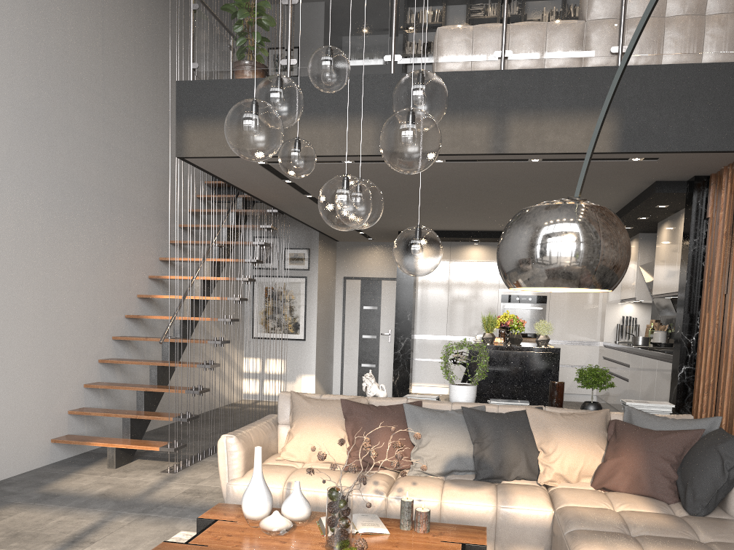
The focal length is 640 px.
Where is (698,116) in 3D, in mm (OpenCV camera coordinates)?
(2337, -1100, 4732)

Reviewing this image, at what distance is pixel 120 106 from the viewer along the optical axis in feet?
22.4

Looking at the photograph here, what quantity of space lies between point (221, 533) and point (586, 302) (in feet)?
24.8

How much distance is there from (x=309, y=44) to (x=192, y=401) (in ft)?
15.9

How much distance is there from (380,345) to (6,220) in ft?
21.9

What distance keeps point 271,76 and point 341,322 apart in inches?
327

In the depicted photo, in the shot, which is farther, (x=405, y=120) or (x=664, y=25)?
(x=664, y=25)

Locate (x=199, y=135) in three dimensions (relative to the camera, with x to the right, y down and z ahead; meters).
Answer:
(-1.35, -1.11, 5.41)

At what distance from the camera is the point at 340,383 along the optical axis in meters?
11.0

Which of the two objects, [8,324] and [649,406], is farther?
[8,324]

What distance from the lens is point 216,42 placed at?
5.52m

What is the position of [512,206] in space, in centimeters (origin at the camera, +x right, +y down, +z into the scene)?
(159, -73, 720)

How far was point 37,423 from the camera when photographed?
5.34m

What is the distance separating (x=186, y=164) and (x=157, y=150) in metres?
0.72

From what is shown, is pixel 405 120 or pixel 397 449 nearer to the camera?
pixel 405 120

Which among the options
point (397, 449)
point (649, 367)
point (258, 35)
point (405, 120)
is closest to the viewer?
point (405, 120)

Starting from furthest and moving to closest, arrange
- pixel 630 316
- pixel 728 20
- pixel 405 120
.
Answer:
pixel 630 316 > pixel 728 20 > pixel 405 120

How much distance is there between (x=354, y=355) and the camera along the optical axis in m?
10.9

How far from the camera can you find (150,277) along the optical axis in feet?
23.7

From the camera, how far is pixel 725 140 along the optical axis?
4.68m

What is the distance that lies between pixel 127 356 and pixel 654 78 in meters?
5.48

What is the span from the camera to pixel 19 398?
5150 millimetres

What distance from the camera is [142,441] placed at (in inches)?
217
